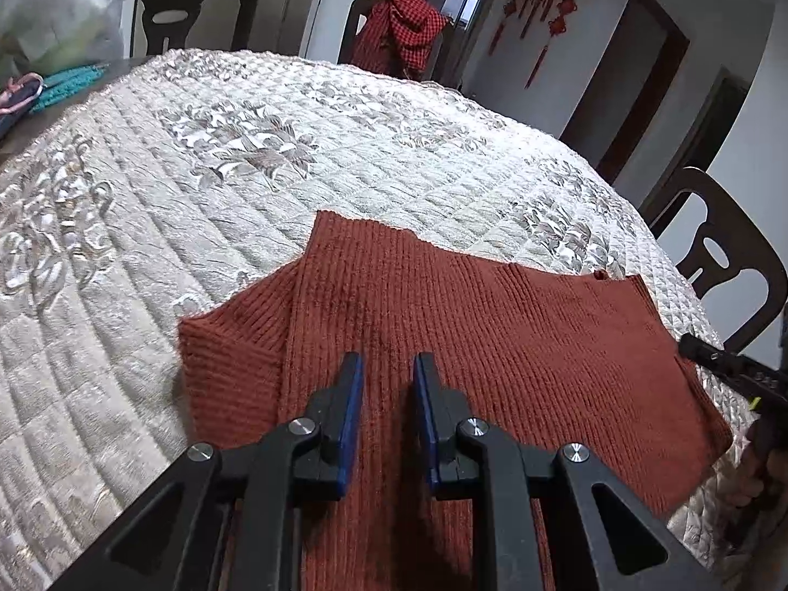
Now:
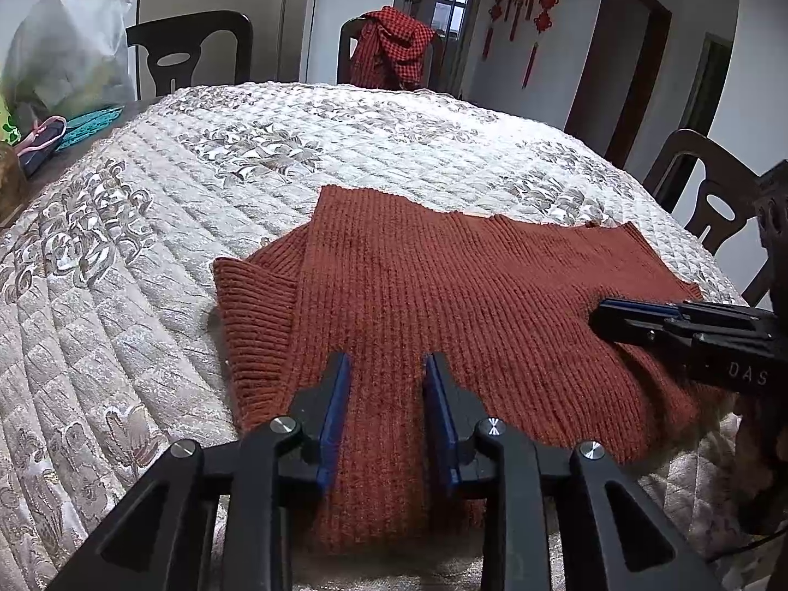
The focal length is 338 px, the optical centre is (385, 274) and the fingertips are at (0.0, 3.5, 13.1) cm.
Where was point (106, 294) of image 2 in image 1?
[55, 333]
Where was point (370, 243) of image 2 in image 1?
[370, 304]
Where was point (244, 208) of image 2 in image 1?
[220, 223]
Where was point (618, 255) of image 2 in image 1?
[625, 316]
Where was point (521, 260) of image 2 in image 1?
[535, 329]
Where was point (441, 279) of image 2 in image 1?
[451, 362]
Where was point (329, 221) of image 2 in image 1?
[323, 267]
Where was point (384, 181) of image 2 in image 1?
[386, 199]
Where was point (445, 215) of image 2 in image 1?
[456, 259]
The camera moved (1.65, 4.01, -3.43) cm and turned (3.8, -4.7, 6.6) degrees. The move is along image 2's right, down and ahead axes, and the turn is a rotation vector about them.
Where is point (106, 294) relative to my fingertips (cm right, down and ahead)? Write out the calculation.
In image 1: (55, 333)
Lens distortion: too large to triangulate
Depth ≈ 14.3 cm
Right of the camera ≈ -15.9 cm
Down from the camera ≈ 1.2 cm
From the fingertips = (right, down, depth) - fingertips = (-15.9, 1.2, 14.3) - (0.0, 3.5, 13.1) = (-15.9, -2.3, 1.2) cm
Would closing now pinch that exact spot? no
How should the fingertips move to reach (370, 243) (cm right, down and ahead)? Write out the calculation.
In image 1: (370, 304)
Lens distortion: small
Without the rotation = (370, 304) rotated by (-3.8, 4.7, -6.6) degrees = (403, 327)
Disparity in y = 327 - 243 = 84 px
Pixels from centre = 327 - 274 = 53 px
Depth = (focal length × move down - pixels from centre × move ahead) / disparity = (338 × 4.01 - 53 × (-3.43)) / 84 = (1355.38 - (-181.79)) / 84 = 1537.17 / 84 = 18.3 cm
Right of the camera = (x - centre x) × depth / focal length = (370 - 385) × 18.3 / 338 = -0.8 cm
Down from the camera = (y - centre y) × depth / focal length = (243 - 274) × 18.3 / 338 = -1.7 cm
From the fingertips = (right, down, depth) - fingertips = (-0.8, -1.7, 18.3) - (0.0, 3.5, 13.1) = (-0.8, -5.2, 5.2) cm
Would closing now pinch that exact spot? no
